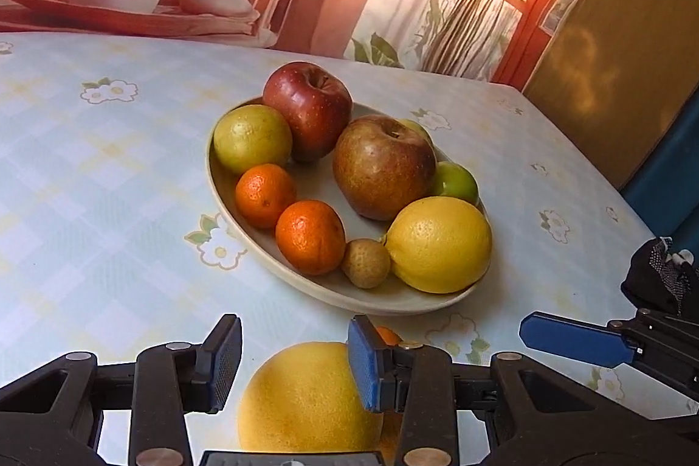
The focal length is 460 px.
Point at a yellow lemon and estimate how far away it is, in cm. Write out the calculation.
Location: (439, 241)
Endpoints: (437, 196), (437, 293)
Apparent span = 293 - 196 = 97 px
Real span ≈ 5.4 cm
Distance from the camera = focal length · real span / apparent span = 460 · 5.4 / 97 = 25.6 cm
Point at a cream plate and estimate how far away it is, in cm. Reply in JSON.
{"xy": [313, 178], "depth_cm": 30.8}
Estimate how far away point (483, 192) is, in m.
0.38
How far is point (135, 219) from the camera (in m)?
0.24
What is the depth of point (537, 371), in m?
0.09
